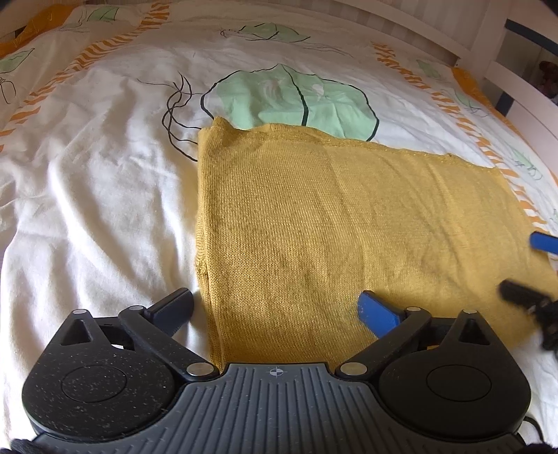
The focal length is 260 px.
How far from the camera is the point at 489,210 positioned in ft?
0.697

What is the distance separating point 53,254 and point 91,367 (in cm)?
11.0

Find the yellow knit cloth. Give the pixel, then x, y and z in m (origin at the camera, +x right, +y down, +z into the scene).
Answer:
[331, 223], at (0.035, -0.006, 0.161)

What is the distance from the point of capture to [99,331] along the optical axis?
0.068 metres

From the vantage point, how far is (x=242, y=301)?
4.88 inches

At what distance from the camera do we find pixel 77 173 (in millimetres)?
157

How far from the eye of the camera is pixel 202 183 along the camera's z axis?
0.162 m

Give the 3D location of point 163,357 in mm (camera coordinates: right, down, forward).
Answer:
(-32, 36, 64)

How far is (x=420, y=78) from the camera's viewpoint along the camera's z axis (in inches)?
24.14

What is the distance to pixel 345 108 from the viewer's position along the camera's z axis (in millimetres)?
297

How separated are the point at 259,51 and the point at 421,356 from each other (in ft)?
1.793

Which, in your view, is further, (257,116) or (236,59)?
(236,59)

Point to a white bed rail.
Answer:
(515,87)

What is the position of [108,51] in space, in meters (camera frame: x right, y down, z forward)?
(-0.363, -0.396, 0.371)

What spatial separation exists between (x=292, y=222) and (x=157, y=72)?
33.8 centimetres

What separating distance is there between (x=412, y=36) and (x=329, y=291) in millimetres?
1233

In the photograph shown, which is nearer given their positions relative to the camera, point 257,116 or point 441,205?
point 441,205

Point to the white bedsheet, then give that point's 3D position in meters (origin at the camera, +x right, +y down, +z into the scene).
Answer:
[97,195], at (-0.125, -0.027, 0.151)

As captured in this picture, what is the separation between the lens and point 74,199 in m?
0.142

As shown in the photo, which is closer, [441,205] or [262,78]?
[441,205]
